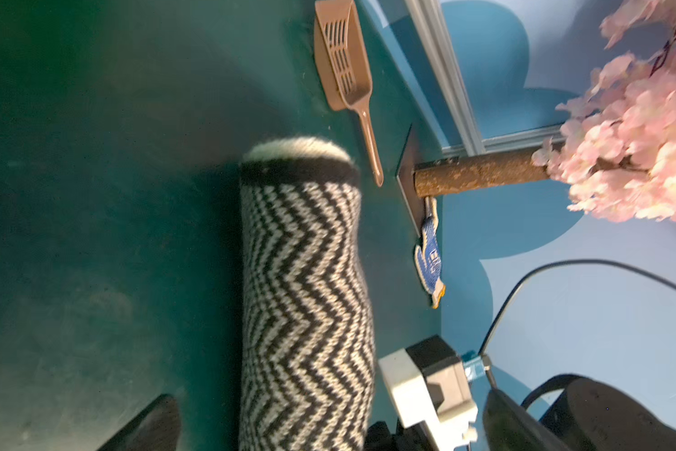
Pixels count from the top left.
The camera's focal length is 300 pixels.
Packing a shelf left to right in the order shown in the photo, does the pink blossom tree near 663,152 go in after or before the brown slotted scoop near 340,50?
Answer:
after
To grab the pink blossom tree near 663,152, should the gripper move toward the right or left side of the image?
Answer:
right
